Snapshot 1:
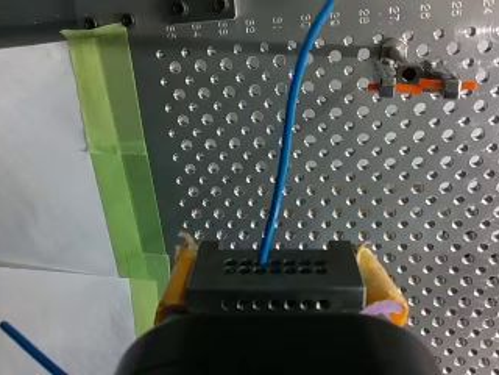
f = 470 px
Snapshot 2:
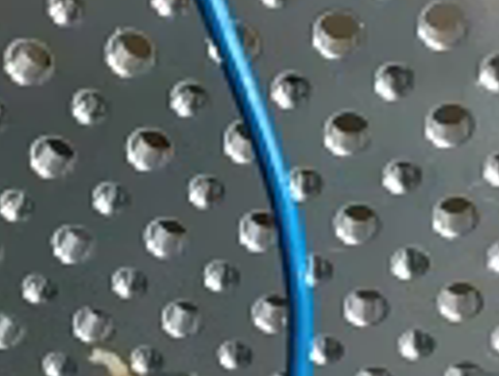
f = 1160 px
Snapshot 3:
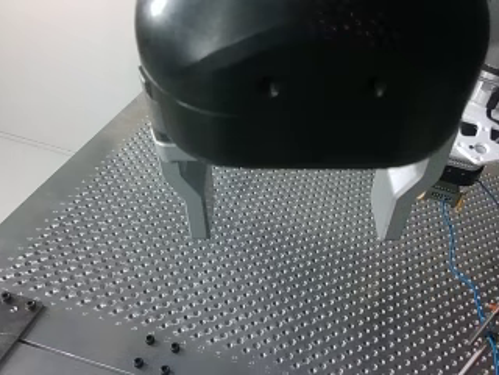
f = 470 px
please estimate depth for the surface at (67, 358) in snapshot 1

The camera sees the surface at (67, 358) in snapshot 1 at a depth of 0.498 metres.

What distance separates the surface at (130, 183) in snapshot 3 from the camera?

The camera is separated from the surface at (130, 183) in snapshot 3 by 0.757 metres.

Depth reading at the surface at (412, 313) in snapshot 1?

The distance from the camera to the surface at (412, 313) in snapshot 1 is 0.392 metres.

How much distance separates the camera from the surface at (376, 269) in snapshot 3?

The camera's distance to the surface at (376, 269) in snapshot 3 comes out to 0.691 metres.

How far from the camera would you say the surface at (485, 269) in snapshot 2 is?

The photo places the surface at (485, 269) in snapshot 2 at a depth of 0.240 metres.

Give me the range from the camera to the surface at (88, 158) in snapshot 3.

The camera is separated from the surface at (88, 158) in snapshot 3 by 0.792 metres.

